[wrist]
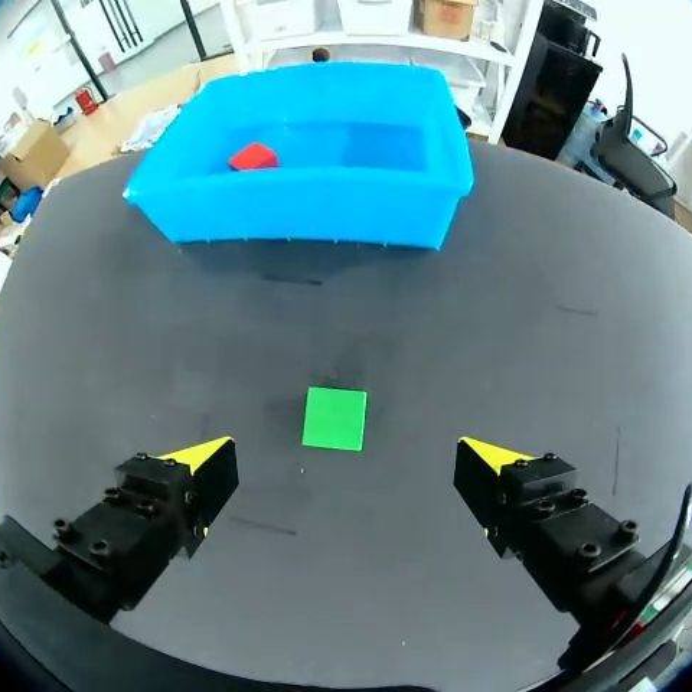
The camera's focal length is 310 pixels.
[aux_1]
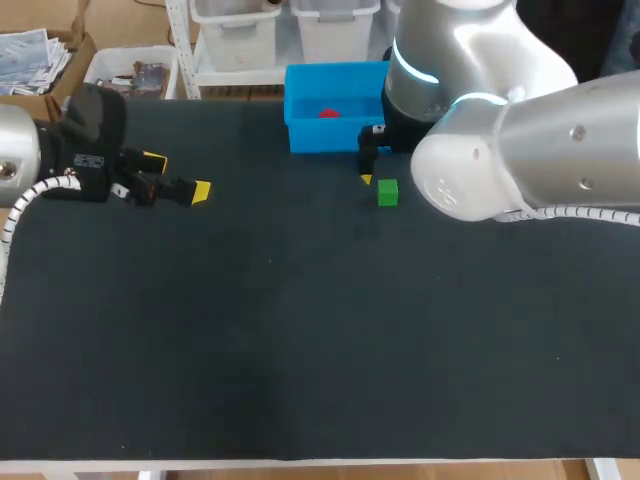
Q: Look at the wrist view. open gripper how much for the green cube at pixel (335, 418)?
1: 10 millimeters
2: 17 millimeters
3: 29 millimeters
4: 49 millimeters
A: 3
